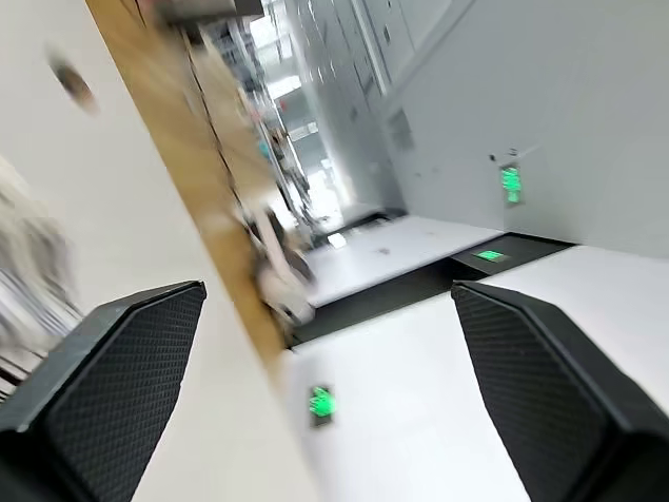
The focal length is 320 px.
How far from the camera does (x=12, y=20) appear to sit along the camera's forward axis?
0.816ft

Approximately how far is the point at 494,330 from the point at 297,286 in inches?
21.91

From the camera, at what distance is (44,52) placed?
278mm

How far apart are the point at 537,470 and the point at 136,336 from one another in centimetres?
8.9

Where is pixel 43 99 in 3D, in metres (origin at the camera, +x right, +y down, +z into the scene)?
(-0.228, -0.118, 0.253)

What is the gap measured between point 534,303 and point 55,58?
0.411 meters

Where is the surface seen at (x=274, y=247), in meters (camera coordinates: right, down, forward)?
(-0.121, -0.007, 0.645)

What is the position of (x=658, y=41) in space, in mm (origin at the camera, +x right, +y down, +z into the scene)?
(1461, -942, 1449)

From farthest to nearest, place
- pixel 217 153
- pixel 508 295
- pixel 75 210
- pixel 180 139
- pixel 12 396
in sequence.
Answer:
pixel 217 153 > pixel 180 139 > pixel 75 210 > pixel 508 295 > pixel 12 396

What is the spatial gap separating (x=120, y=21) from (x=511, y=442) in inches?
27.50

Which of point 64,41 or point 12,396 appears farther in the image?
point 64,41

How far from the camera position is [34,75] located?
0.827ft

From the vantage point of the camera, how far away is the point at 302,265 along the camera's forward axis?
662 mm

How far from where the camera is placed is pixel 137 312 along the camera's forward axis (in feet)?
0.229

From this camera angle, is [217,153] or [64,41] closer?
[64,41]

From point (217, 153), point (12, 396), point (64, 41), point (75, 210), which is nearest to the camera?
point (12, 396)

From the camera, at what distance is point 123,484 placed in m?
0.062

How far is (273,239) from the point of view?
65.8cm

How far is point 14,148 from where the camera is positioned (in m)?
0.205

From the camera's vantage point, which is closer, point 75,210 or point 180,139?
point 75,210

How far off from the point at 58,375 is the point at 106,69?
0.457 metres

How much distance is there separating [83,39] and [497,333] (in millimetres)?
485

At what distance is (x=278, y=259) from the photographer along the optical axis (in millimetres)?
626
